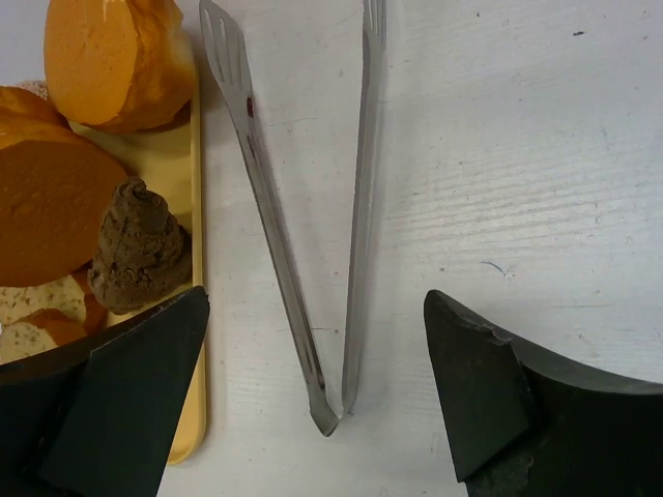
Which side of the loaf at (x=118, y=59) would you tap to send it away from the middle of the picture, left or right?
Right.
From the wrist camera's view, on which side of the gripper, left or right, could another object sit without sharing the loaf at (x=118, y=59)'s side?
Right.
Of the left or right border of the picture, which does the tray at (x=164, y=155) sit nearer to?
Left.
